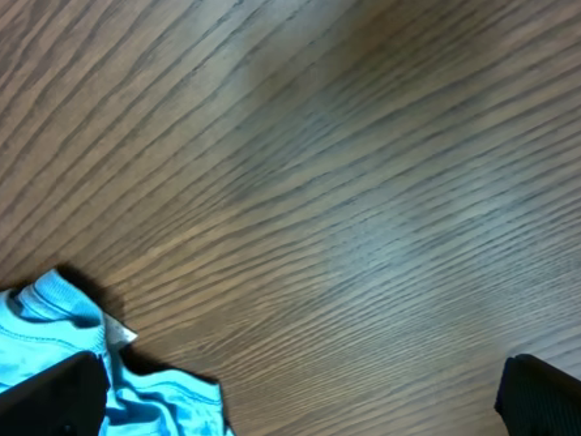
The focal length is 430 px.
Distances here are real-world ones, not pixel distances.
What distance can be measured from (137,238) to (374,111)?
144 mm

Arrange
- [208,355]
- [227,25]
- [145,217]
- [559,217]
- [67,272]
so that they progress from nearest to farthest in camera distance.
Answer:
[227,25]
[559,217]
[145,217]
[67,272]
[208,355]

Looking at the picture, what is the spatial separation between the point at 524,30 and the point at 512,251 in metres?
0.105

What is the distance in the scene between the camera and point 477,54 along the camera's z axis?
16.7cm

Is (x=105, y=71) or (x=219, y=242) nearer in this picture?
(x=105, y=71)

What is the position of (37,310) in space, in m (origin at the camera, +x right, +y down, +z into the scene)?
(-0.149, 0.054, 0.252)

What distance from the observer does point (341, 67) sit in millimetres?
177

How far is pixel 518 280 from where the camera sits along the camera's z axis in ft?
0.720

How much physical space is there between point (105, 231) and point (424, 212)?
0.172 meters

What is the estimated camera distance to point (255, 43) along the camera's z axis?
0.578ft

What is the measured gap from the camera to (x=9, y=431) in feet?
0.218

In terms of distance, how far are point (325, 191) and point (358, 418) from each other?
0.595 feet

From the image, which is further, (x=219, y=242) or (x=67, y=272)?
(x=67, y=272)

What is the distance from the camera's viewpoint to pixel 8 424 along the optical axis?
66 mm

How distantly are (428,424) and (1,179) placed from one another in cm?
30.6

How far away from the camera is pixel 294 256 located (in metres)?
0.230

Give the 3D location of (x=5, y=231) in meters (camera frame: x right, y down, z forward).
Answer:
(-0.164, 0.008, 0.247)

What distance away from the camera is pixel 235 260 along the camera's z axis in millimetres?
237

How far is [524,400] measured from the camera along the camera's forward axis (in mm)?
84

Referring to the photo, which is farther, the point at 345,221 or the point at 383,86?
the point at 345,221

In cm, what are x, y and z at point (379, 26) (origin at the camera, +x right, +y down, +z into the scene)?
(3.5, -7.6, 16.7)

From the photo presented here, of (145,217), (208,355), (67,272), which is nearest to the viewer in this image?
(145,217)
